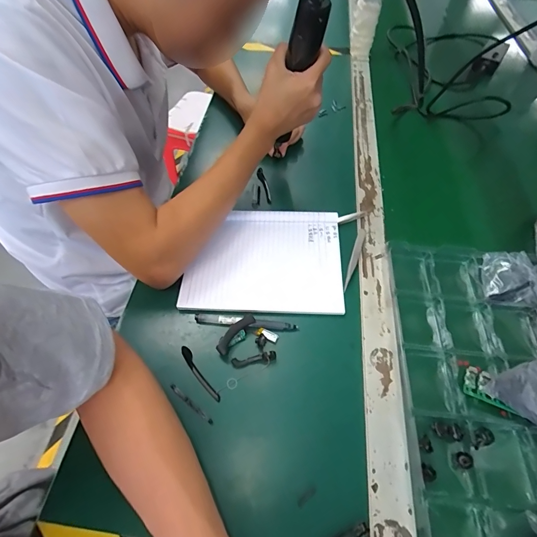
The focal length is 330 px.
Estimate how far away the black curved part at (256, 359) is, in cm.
37.7
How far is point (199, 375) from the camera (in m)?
0.37
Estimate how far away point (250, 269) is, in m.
0.44
